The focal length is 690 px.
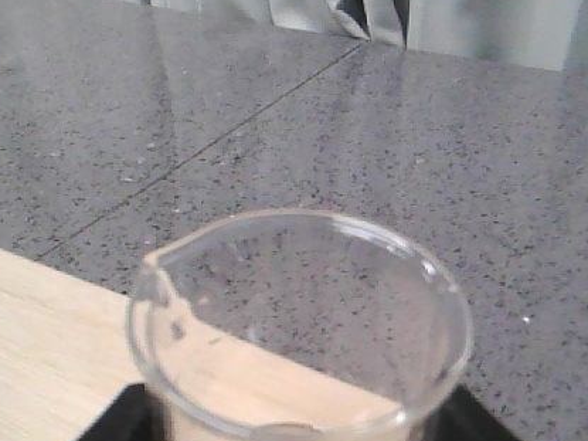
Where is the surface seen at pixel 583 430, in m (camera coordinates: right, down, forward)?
(0.080, 0.058, 0.191)

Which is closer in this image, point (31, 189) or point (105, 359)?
point (105, 359)

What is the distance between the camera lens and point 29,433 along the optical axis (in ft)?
0.558

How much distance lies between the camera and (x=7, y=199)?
30.7 cm

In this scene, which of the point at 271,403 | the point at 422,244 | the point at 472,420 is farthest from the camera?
the point at 422,244

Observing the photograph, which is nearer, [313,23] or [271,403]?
[271,403]

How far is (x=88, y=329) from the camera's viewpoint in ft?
0.667

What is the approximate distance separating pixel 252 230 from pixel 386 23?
0.403m

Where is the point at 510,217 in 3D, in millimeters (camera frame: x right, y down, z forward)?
(91, -1, 290)

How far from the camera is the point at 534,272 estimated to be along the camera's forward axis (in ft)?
0.840

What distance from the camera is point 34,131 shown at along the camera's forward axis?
0.369m

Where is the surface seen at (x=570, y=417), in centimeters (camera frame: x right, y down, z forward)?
(7.8, 5.6, 19.5)

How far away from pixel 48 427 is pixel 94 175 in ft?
0.569

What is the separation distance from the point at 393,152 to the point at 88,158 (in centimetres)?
15.0

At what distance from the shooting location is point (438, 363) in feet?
0.334

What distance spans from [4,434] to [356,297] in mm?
106

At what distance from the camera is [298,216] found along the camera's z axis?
114mm

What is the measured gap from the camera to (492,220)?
0.288 m

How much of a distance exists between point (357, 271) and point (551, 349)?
13.1 cm

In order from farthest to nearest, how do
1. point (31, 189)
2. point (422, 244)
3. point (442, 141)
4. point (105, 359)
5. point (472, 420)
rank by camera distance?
point (442, 141)
point (31, 189)
point (422, 244)
point (105, 359)
point (472, 420)

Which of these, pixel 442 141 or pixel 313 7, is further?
pixel 313 7

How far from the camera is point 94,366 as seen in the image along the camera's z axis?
19.0cm

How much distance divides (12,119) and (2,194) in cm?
8.7
